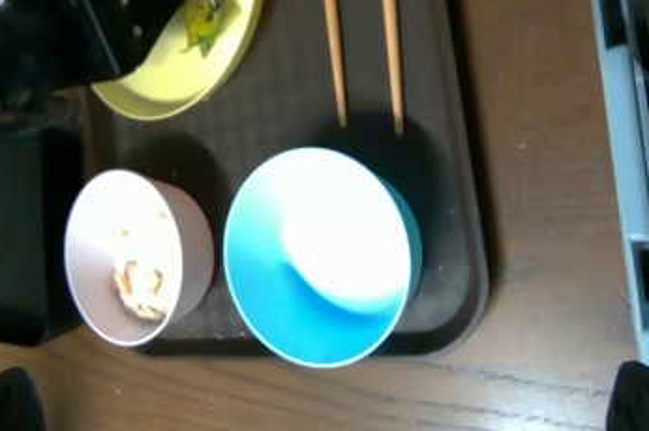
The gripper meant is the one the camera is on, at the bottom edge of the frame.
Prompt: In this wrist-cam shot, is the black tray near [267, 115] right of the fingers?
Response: no

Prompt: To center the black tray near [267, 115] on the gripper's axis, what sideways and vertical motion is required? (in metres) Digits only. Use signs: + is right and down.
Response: [-0.032, 0.048]

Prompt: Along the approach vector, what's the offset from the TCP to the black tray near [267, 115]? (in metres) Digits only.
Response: 0.316

